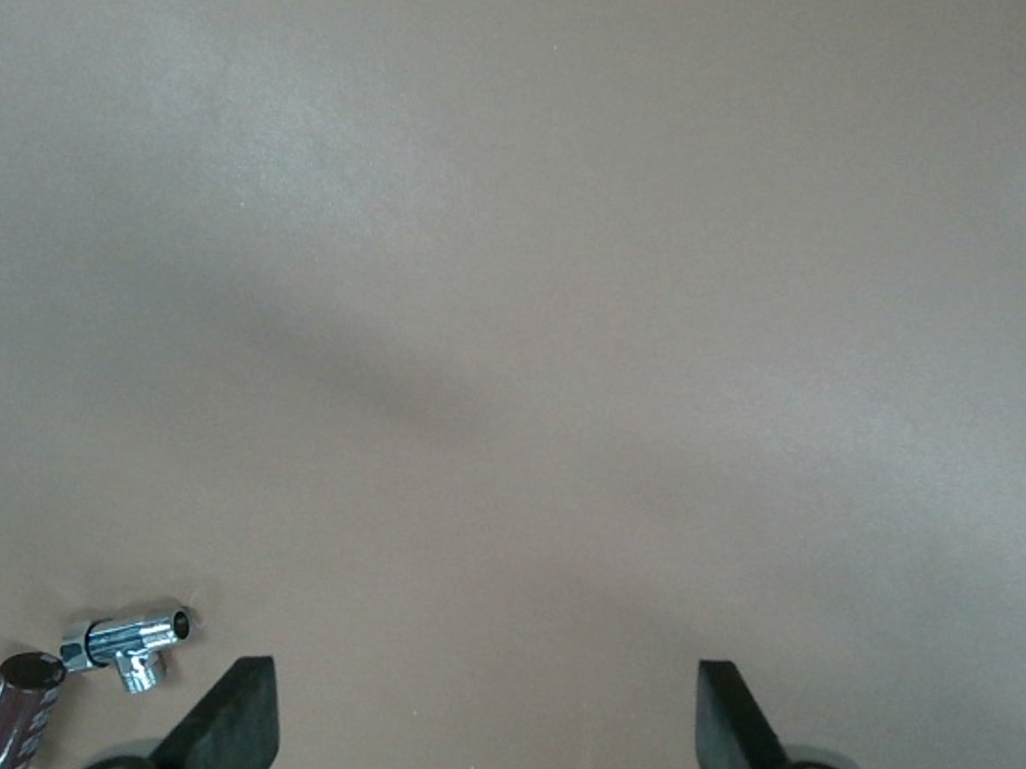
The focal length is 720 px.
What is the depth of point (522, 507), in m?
0.35
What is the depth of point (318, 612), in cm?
36.5
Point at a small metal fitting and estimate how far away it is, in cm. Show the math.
Pixel: (128, 642)
Edges: (65, 665), (177, 644)
Apparent size = sqrt((177 - 65)^2 + (665 - 644)^2) = 114 px
Actual size ≈ 5.6 cm
Depth = focal length * actual size / apparent size = 720 * 5.6 / 114 = 35.4 cm
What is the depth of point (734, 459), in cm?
34.2
